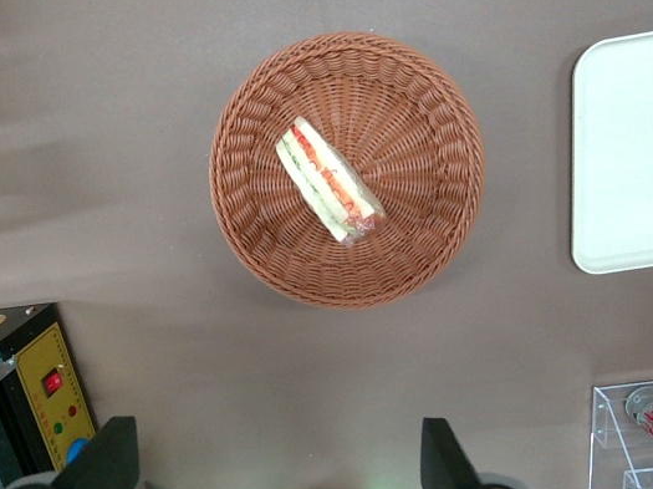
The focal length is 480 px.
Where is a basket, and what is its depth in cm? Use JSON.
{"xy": [372, 95], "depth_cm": 52.3}
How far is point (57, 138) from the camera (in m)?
0.563
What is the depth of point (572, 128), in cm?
54.1
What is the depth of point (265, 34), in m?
0.520
